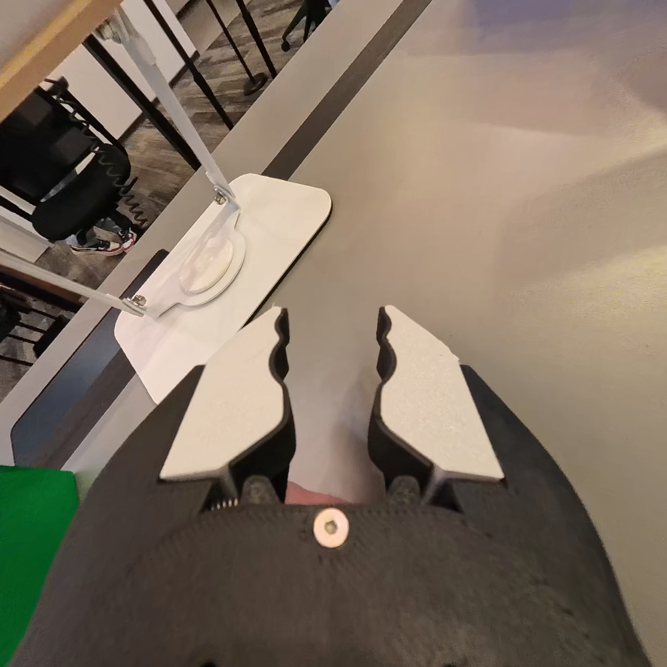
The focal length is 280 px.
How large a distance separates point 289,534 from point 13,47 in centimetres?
21.1

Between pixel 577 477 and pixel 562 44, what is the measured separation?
30.1 centimetres

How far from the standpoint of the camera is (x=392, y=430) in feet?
0.229

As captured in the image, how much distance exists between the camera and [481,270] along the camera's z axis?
0.165 meters

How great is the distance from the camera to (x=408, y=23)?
12.37 inches

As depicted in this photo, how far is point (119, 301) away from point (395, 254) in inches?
9.38

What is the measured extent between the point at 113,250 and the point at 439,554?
262.2 cm

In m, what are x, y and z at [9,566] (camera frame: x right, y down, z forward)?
(-0.179, 0.128, 0.154)

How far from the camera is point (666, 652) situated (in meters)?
0.089

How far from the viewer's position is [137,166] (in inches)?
110.45

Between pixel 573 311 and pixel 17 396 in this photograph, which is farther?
pixel 17 396

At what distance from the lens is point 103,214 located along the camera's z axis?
1.378 metres

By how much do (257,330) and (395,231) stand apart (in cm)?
14.0

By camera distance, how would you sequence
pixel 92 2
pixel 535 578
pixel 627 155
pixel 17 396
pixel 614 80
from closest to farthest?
pixel 535 578, pixel 92 2, pixel 627 155, pixel 614 80, pixel 17 396

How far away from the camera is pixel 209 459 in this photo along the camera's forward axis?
0.209ft

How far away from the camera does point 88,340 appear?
12.36 inches

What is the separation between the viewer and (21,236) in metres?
2.645

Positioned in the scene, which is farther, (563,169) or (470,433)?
(563,169)

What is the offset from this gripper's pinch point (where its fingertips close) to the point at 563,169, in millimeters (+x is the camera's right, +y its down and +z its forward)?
(139, -88, 27)

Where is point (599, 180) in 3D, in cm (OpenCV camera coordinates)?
(15.0, -8.7, 15.8)

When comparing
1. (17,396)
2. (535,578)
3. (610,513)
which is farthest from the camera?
(17,396)

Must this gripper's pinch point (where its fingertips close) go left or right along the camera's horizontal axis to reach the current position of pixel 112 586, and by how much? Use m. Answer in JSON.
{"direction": "left", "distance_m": 0.034}

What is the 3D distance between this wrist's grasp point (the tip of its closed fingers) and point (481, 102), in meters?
0.220

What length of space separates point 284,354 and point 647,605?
14.9 cm

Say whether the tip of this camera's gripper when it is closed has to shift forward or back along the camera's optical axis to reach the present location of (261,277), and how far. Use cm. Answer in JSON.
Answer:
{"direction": "forward", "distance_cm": 9.1}

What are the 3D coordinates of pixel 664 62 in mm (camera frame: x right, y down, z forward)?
(202, -166, 171)

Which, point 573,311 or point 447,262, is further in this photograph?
point 447,262
